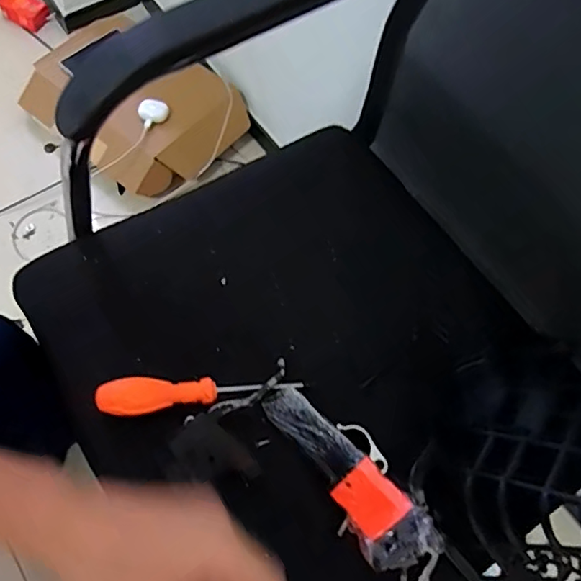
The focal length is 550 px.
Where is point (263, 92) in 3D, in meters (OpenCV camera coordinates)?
(-0.063, -0.418, 1.154)

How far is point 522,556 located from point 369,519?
11.4 cm

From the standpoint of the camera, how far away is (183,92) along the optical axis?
3.534ft

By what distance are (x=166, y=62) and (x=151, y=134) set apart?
0.68m

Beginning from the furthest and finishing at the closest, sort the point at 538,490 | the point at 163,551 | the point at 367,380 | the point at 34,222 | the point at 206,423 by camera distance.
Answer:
the point at 34,222
the point at 367,380
the point at 206,423
the point at 538,490
the point at 163,551

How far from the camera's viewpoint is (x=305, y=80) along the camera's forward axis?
113.0 centimetres

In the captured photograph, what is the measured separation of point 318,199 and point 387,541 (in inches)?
13.75

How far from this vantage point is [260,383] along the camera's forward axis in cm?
51.8

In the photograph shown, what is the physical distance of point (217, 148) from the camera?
1.07m

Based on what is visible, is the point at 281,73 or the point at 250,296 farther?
the point at 281,73

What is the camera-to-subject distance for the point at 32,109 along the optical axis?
110.0cm

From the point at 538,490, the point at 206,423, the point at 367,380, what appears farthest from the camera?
the point at 367,380

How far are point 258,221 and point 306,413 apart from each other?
21.7 cm

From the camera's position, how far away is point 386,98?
64.9 cm

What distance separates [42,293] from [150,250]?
11.9 centimetres

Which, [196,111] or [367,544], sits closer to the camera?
[367,544]

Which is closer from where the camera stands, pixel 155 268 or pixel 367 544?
pixel 367 544

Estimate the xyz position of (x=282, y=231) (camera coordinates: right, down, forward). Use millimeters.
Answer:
(-12, -64, 597)

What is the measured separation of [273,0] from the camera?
46.0cm

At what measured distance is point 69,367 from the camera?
504 mm

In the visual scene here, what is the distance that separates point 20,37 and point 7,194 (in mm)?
467

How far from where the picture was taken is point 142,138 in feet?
3.51

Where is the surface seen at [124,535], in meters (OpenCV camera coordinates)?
(-0.084, 0.122, 0.269)
